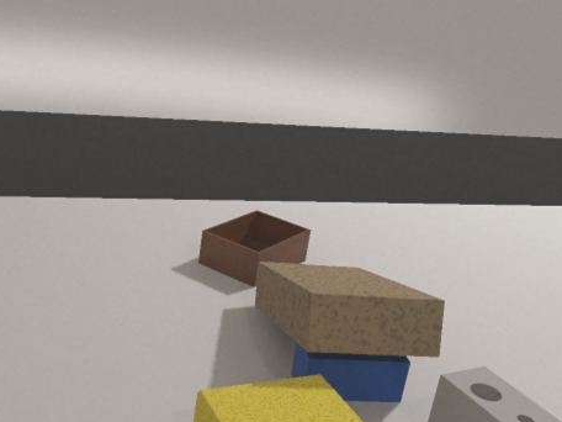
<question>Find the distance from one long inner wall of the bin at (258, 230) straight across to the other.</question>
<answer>61 mm</answer>
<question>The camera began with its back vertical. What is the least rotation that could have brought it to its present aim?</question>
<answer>19 degrees</answer>
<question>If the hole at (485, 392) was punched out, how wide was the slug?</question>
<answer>19 mm</answer>
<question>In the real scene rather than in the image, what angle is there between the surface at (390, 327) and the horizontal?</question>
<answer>72 degrees</answer>
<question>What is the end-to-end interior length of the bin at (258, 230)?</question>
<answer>88 mm</answer>
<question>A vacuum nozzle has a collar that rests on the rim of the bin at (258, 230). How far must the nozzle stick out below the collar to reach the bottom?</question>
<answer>32 mm</answer>
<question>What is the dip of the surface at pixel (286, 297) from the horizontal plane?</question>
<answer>90 degrees</answer>
